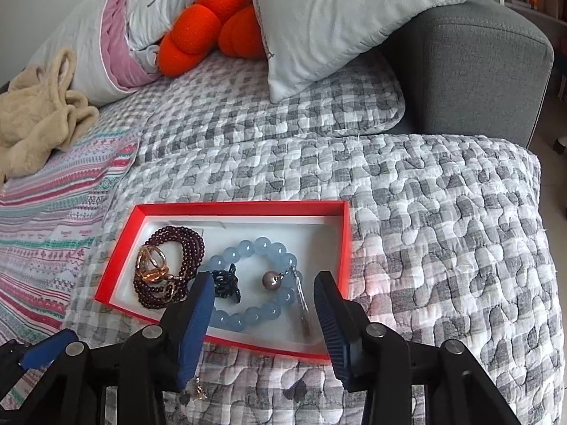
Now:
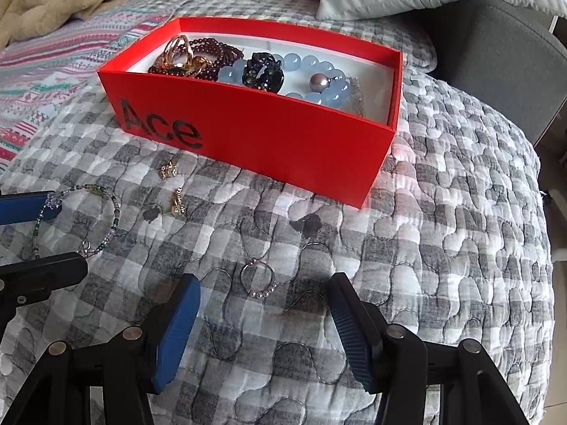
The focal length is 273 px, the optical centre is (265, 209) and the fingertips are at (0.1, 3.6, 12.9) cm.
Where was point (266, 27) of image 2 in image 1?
[214, 206]
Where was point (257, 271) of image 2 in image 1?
out of view
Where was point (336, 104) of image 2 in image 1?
[289, 305]
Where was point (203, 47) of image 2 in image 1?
[168, 235]
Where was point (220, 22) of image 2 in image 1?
[174, 206]
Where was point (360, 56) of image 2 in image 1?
[307, 214]
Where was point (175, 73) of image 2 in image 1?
[154, 292]
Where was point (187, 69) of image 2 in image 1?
[162, 287]
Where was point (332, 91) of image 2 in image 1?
[284, 291]
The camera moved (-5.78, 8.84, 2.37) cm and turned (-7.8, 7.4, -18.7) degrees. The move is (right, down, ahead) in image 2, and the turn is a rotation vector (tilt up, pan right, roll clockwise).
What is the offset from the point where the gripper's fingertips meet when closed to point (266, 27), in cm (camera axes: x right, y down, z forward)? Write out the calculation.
Same point in image 1: (214, 206)
Lens distortion: too large to triangulate
Estimated depth ≈ 16.7 cm
Right of the camera ≈ 0.1 cm
Down from the camera ≈ -13.3 cm
Offset = (right, down, depth) − fingertips = (0.1, -13.3, 16.7) − (0.1, 3.6, 12.9) = (0.0, -16.9, 3.8) cm
Would the fingertips close on that exact spot? no
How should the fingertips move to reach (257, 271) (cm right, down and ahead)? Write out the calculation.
Same point in image 1: out of view, so can't triangulate
Estimated depth ≈ 12.8 cm
Right of the camera = (x − centre x) × depth ÷ focal length = (257 − 265) × 12.8 ÷ 273 = -0.4 cm
Down from the camera = (y − centre y) × depth ÷ focal length = (271 − 209) × 12.8 ÷ 273 = 2.9 cm
Offset = (right, down, depth) − fingertips = (-0.4, 2.9, 12.8) − (0.1, 3.6, 12.9) = (-0.5, -0.7, -0.1) cm
Would the fingertips close on that exact spot? yes
